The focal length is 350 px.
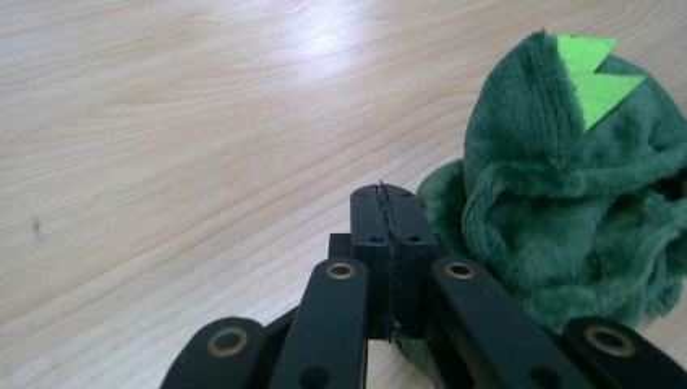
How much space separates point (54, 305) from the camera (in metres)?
0.16

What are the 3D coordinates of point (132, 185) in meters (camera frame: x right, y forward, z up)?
(-0.115, 0.191, 0.005)

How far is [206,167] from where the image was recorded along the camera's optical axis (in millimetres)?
202

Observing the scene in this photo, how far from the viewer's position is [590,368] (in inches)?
2.06

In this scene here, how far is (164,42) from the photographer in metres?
0.25

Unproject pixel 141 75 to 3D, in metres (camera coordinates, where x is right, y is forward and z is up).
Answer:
(-0.134, 0.234, 0.080)

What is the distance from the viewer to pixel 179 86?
0.762 feet

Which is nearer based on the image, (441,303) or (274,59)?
(441,303)

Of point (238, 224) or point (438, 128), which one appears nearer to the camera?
point (238, 224)

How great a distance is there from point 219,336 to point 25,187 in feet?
0.64

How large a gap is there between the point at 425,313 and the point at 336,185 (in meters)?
0.13

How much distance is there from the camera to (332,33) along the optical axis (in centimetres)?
27.8

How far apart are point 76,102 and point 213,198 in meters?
0.11

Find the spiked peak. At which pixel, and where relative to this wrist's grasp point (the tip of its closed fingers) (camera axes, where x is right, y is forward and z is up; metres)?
(595, 76), offset (0.071, 0.000, 0.044)

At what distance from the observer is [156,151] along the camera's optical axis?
204mm

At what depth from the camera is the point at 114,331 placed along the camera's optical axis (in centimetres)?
15.3

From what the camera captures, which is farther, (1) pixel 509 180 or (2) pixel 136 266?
(2) pixel 136 266

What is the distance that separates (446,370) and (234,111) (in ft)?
0.66
